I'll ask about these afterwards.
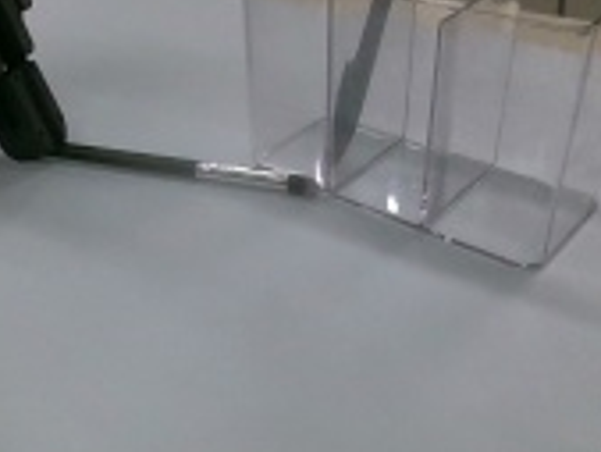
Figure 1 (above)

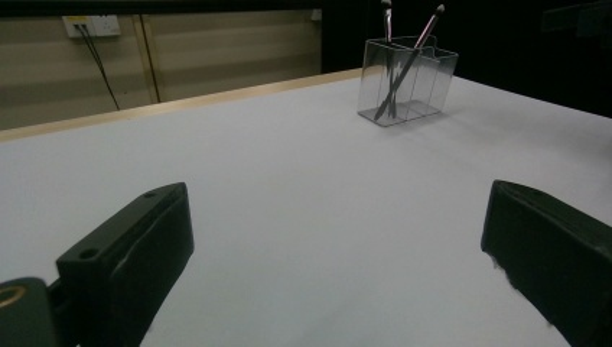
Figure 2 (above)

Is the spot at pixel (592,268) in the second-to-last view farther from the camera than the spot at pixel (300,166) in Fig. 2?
nope
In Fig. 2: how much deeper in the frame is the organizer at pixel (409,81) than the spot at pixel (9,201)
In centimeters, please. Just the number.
13.8
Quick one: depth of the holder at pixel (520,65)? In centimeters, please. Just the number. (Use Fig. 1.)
24.2
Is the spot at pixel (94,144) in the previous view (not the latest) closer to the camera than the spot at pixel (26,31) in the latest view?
yep
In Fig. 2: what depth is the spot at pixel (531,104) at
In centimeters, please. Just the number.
51.8
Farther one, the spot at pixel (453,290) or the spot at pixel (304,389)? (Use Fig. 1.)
spot at pixel (453,290)
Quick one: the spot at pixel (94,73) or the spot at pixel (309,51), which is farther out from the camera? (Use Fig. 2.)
spot at pixel (309,51)
